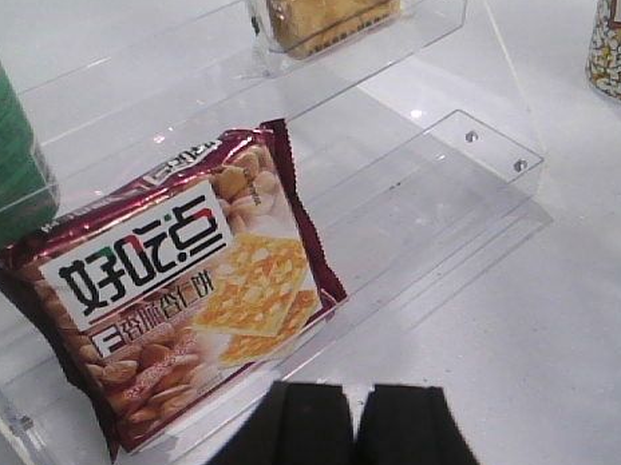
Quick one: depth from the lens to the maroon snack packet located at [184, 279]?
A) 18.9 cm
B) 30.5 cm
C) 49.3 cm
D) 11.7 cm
B
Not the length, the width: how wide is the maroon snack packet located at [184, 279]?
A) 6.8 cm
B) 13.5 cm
B
